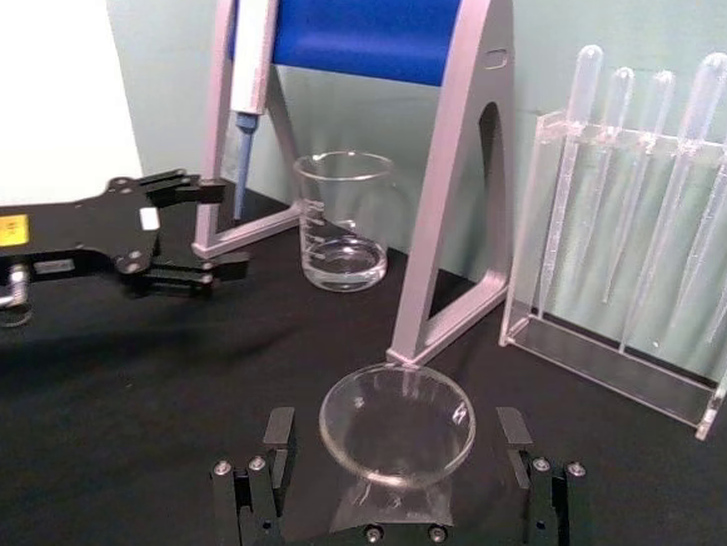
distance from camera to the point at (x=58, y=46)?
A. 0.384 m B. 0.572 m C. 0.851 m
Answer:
C
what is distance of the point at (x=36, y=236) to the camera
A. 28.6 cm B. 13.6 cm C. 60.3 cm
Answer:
A
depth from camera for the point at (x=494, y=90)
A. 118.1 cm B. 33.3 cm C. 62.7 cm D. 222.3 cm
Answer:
B
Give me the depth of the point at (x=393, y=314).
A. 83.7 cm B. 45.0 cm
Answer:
B
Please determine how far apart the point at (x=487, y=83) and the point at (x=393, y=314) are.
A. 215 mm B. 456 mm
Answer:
A
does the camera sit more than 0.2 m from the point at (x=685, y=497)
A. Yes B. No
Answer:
A
